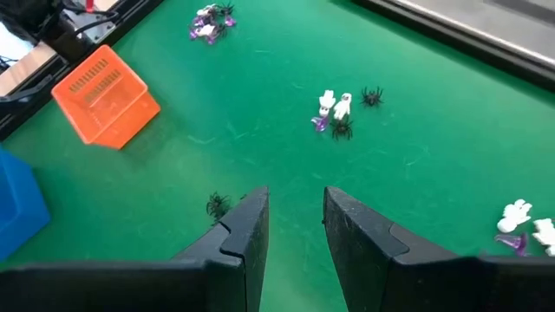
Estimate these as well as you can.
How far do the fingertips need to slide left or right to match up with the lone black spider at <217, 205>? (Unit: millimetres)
left: 83

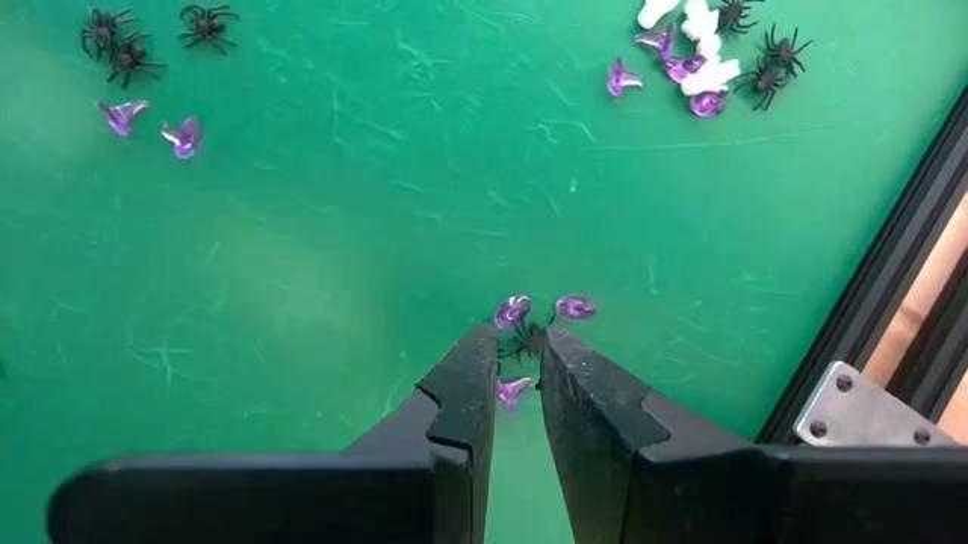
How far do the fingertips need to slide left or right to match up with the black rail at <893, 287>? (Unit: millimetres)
right: 238

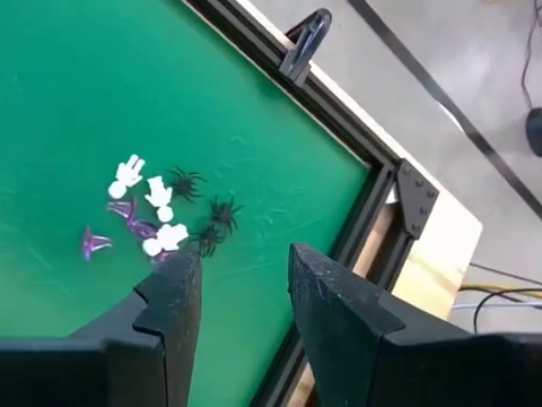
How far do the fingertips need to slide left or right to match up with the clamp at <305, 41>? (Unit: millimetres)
right: 65

